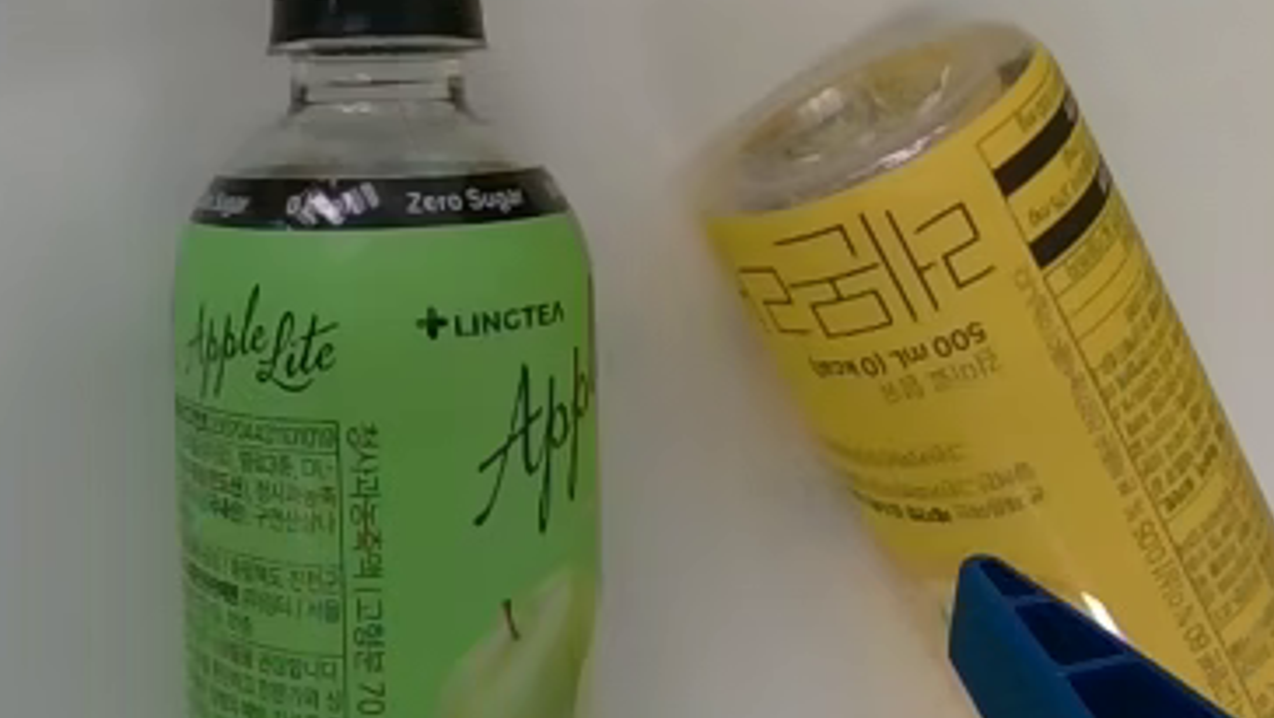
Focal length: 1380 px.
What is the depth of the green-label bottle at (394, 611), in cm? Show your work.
Real size ≈ 5.9 cm
Opposite edges: (186, 616), (595, 607)
Size in pixels = √((595 - 186)² + (616 - 607)²) = 409 px
Distance from the camera = focal length · real size / size in pixels = 1380 · 5.9 / 409 = 19.9 cm
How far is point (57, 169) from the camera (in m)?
0.224
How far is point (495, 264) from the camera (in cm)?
18.3
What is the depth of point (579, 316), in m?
0.194
